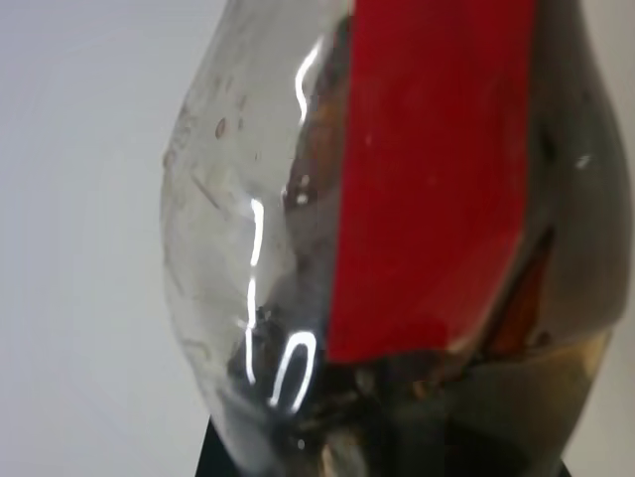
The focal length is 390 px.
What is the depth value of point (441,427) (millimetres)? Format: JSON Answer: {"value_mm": 62}
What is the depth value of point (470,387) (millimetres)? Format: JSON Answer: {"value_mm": 83}
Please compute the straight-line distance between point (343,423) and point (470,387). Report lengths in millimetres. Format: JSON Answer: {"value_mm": 32}
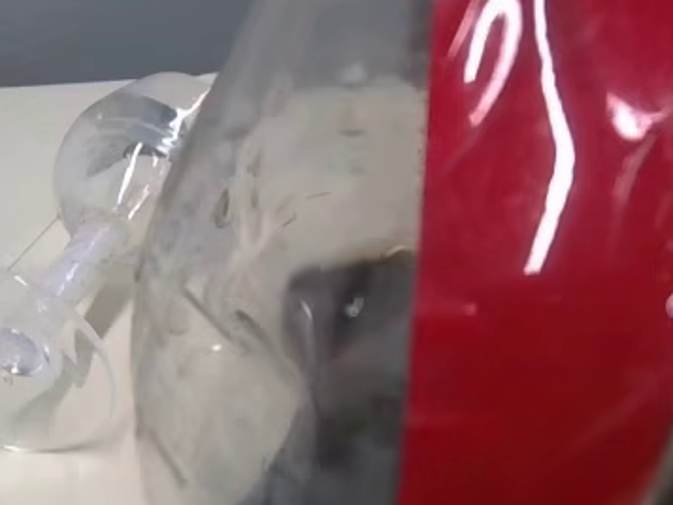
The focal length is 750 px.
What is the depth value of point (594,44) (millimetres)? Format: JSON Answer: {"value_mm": 57}
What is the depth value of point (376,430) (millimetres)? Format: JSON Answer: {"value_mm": 66}
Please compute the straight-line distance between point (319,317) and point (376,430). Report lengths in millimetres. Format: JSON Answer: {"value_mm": 22}
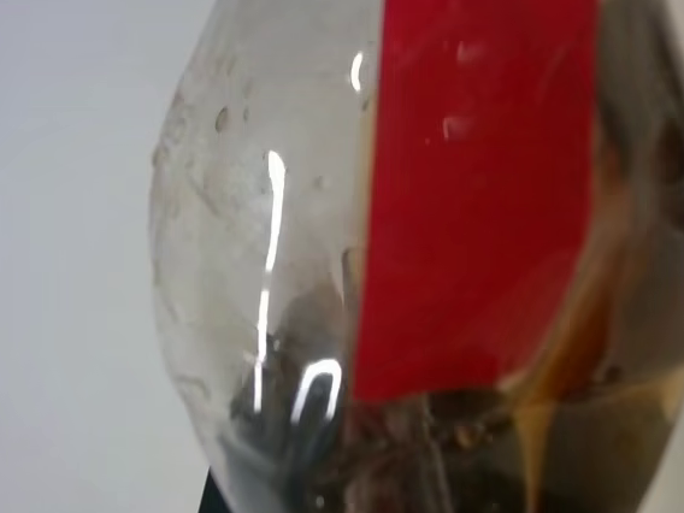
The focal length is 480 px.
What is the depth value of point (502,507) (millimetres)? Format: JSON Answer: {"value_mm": 65}
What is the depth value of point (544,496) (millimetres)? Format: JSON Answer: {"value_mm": 69}
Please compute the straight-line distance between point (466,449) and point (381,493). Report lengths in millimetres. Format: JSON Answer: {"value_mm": 14}
